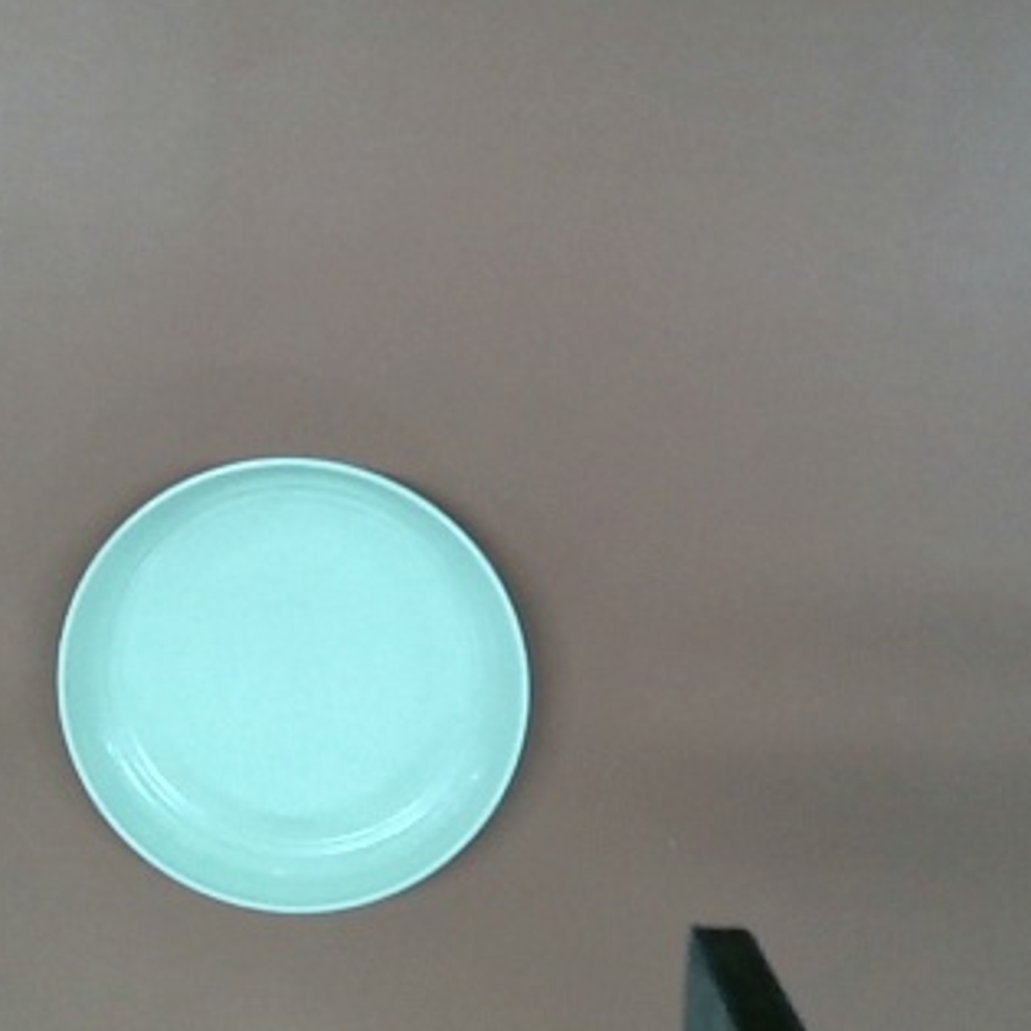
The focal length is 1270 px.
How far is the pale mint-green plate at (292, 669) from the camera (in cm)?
54.0
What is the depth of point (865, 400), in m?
0.526
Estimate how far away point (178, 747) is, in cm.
56.0
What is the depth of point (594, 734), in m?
0.554
